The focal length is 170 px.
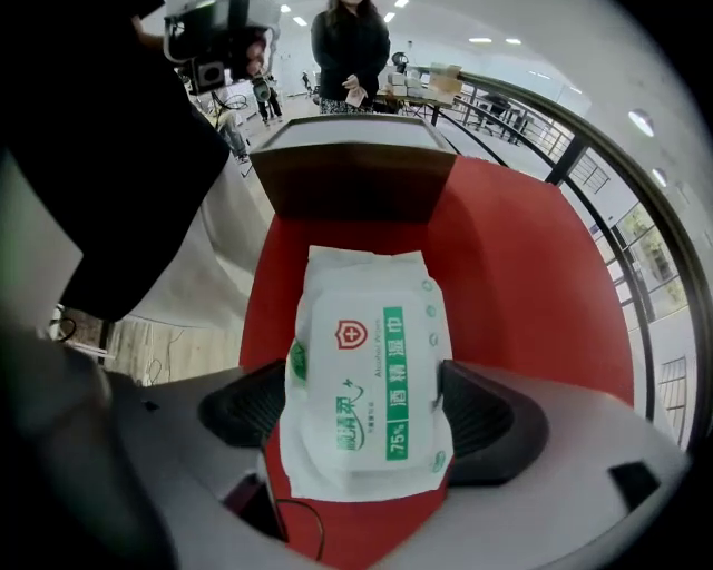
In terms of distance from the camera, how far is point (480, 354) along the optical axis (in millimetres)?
152

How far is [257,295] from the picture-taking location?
0.18 meters

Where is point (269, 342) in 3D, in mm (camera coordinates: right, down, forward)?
(-91, 66, 156)

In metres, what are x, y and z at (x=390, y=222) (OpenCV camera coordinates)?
(0.046, -0.079, 0.222)

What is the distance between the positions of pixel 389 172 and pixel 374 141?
0.04 m

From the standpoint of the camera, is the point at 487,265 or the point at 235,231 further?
the point at 235,231

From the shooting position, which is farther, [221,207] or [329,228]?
[221,207]

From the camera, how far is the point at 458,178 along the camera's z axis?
0.28 metres

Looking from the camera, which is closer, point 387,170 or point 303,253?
point 387,170

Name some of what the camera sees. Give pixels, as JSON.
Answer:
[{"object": "packet", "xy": [367, 380]}, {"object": "person", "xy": [351, 50]}]

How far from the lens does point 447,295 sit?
7.06 inches

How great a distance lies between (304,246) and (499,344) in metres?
0.27

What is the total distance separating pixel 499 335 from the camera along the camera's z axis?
0.16m

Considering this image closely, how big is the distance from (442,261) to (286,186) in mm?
215

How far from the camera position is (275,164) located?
0.15m

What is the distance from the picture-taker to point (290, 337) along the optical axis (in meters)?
0.16

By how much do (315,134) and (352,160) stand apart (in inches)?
2.68

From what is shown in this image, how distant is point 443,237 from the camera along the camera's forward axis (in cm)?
21.3
